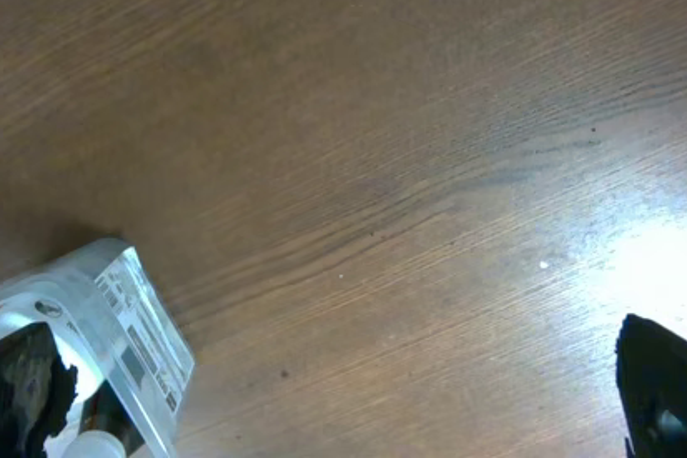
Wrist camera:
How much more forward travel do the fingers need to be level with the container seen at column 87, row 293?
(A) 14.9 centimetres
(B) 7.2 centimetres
A
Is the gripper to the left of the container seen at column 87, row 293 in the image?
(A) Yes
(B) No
B
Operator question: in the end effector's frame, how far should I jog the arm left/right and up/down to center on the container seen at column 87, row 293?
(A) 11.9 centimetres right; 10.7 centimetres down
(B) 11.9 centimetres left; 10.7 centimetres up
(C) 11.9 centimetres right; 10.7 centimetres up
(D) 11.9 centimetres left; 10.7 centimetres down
D
